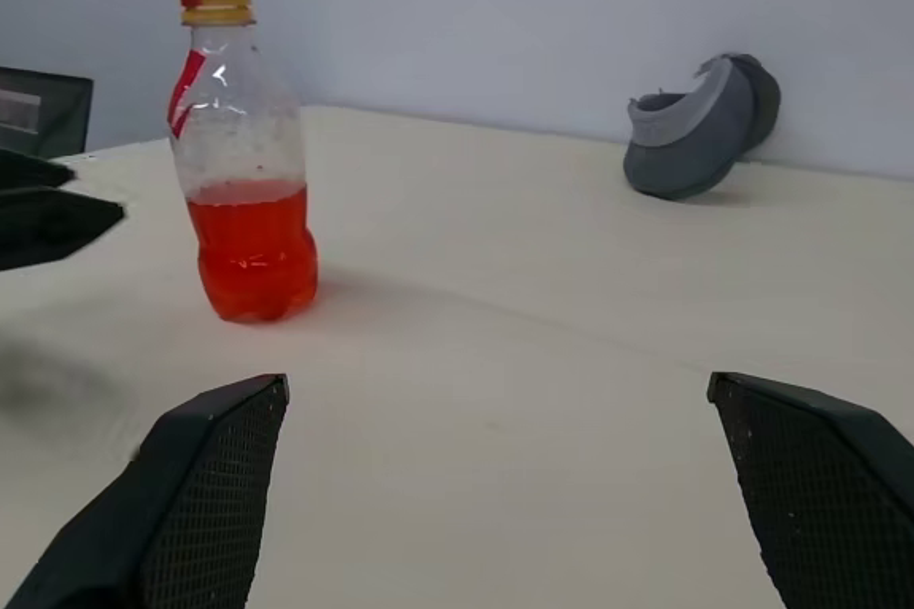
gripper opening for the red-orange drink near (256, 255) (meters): 0.058
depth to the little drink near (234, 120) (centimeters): 28.1
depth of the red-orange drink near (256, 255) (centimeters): 31.5
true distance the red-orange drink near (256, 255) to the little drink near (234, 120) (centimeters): 6.6
